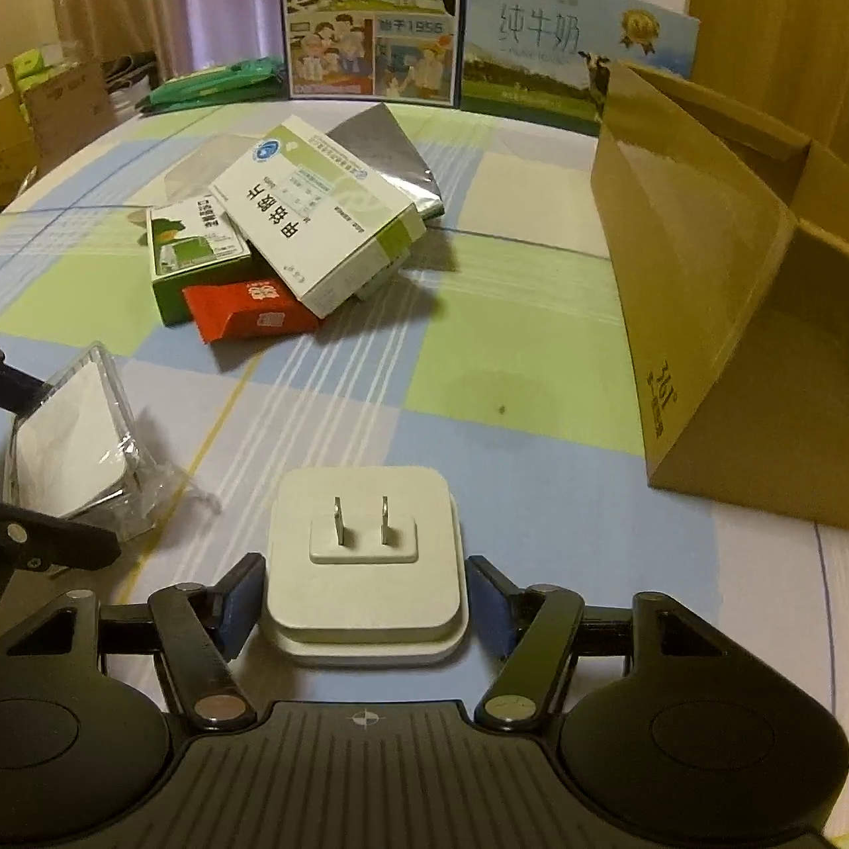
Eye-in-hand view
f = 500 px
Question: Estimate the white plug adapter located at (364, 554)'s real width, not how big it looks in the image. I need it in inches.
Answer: Looks like 2.1 in.

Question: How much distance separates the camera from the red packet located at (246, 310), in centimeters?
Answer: It's roughly 22.8 cm from the lens.

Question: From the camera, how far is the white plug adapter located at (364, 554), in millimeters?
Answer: The camera is 129 mm from the white plug adapter located at (364, 554).

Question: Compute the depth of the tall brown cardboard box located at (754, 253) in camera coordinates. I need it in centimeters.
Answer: That's 11.2 cm.

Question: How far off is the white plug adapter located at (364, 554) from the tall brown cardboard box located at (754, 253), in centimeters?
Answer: Roughly 15.3 cm.

